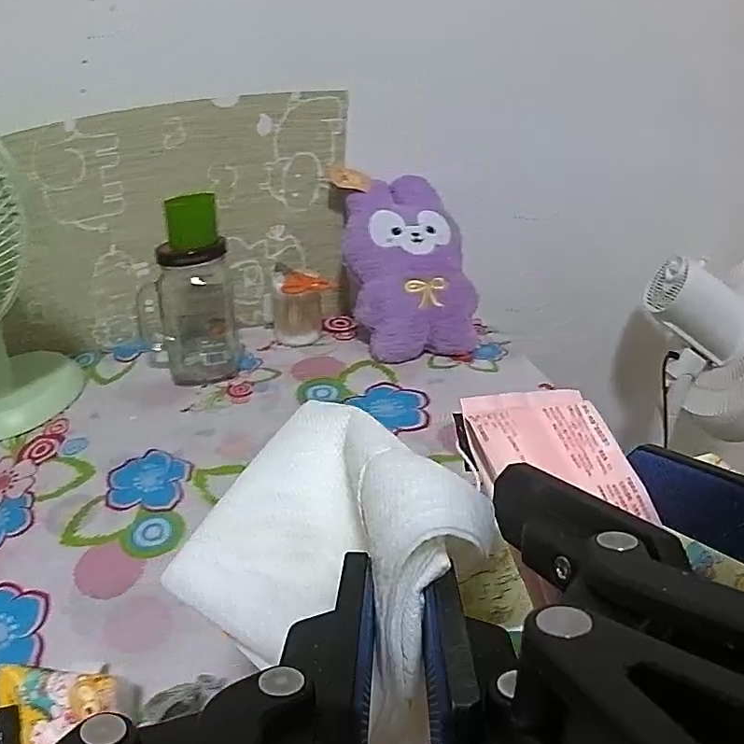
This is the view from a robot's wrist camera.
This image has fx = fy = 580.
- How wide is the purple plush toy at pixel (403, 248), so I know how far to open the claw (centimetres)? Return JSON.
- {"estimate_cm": 12.5}
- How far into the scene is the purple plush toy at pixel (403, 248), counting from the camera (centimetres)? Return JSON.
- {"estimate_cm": 59.4}
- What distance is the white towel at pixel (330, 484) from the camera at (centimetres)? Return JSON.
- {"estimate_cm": 13.4}
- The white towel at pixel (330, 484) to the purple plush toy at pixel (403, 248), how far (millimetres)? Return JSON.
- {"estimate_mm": 502}
